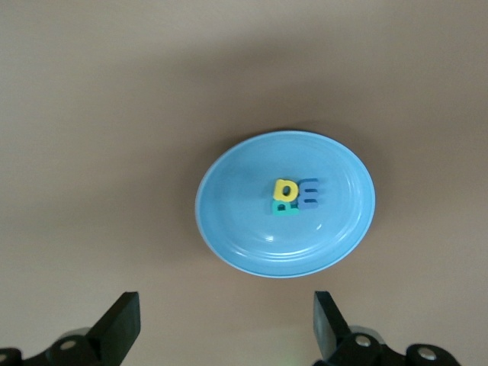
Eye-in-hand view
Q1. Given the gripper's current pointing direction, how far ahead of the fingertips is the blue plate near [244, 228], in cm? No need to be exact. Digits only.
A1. 19

